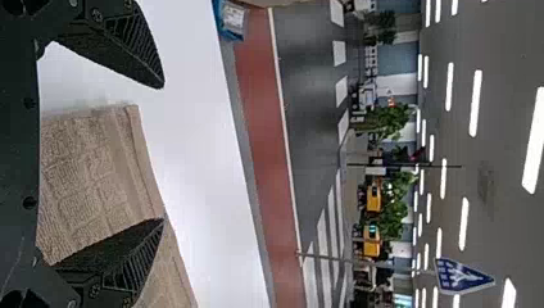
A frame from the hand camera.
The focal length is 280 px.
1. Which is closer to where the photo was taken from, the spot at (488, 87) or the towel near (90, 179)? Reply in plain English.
That's the towel near (90, 179).
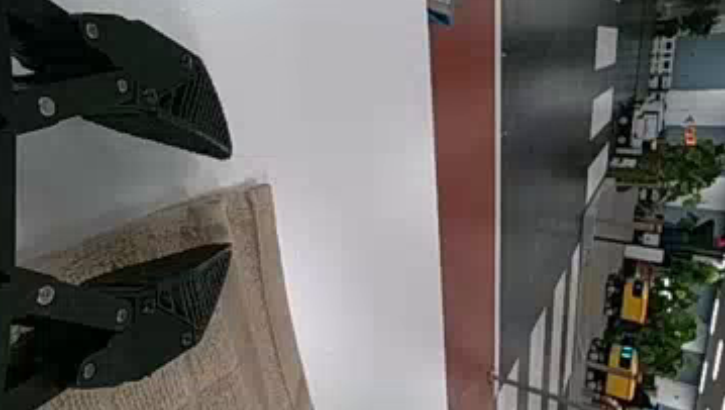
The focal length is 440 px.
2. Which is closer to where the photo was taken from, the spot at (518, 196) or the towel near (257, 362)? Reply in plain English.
That's the towel near (257, 362).
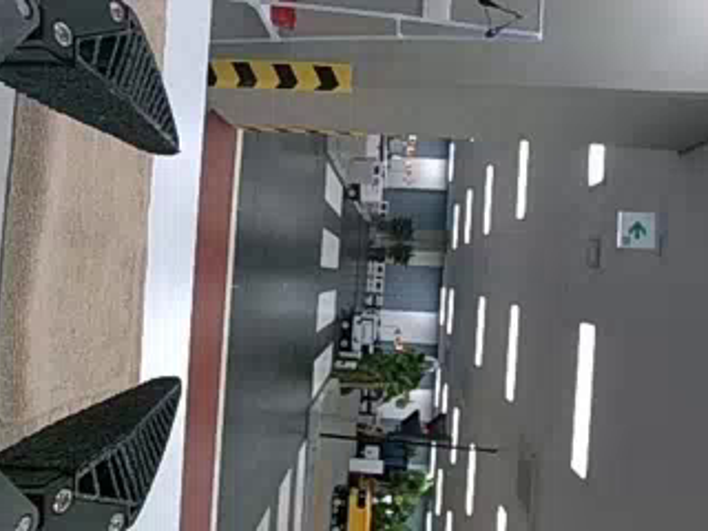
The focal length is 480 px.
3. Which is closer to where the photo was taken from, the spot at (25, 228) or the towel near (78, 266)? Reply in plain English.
That's the spot at (25, 228).
